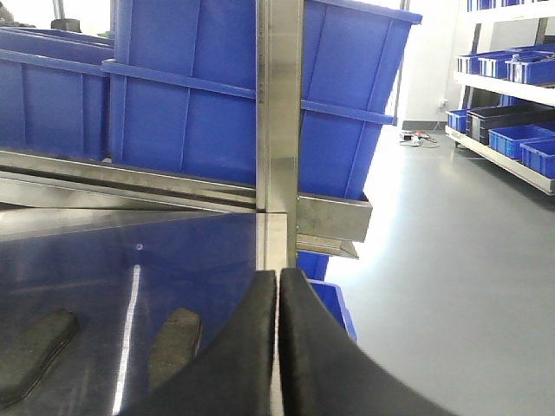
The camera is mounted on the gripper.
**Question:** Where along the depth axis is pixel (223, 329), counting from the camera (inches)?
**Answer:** 3.6 in

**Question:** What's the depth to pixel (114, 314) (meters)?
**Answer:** 0.412 m

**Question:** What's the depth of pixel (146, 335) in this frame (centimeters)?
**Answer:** 38.4 cm

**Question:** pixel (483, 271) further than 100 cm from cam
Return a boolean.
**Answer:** true

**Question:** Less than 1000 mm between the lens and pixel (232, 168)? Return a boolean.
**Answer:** true

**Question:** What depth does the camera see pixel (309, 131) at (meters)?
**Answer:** 0.716 m

